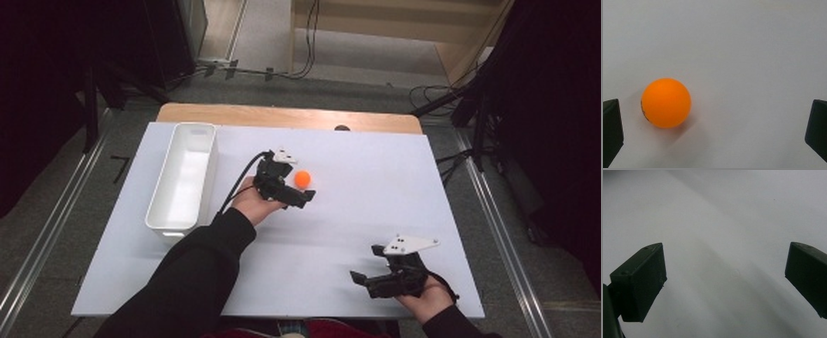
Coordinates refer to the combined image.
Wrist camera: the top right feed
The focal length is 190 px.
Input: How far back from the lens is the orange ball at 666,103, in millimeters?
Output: 140 mm
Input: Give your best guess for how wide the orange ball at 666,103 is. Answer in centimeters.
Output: 3.9 cm
